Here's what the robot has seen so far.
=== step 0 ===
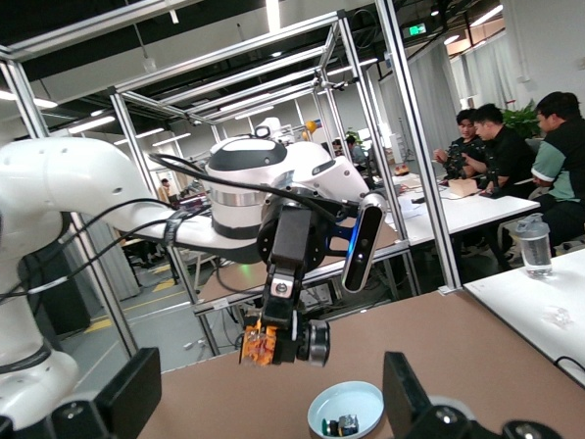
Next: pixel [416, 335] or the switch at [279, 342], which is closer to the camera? the switch at [279, 342]
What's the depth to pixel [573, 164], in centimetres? 202.6 cm
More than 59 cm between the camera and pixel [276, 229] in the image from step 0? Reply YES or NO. NO
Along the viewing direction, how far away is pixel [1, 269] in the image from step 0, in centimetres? 56.6 cm
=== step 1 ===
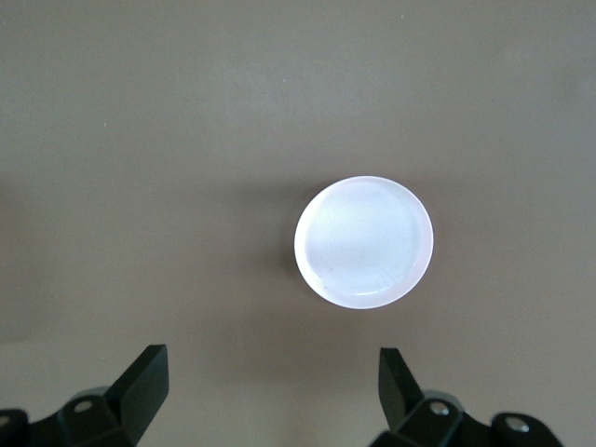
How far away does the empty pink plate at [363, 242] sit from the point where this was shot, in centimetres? 49.9 cm
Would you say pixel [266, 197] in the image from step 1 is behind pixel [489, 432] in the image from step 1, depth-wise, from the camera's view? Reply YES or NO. YES
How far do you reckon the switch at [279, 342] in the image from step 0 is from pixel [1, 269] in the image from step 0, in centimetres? 44.3 cm
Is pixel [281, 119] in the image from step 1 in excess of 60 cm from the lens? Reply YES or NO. NO
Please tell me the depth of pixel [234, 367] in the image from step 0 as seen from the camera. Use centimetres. 125.3 cm
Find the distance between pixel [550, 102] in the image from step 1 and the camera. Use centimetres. 45.1 cm
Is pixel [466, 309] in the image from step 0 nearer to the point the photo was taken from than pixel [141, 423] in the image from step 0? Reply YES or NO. NO
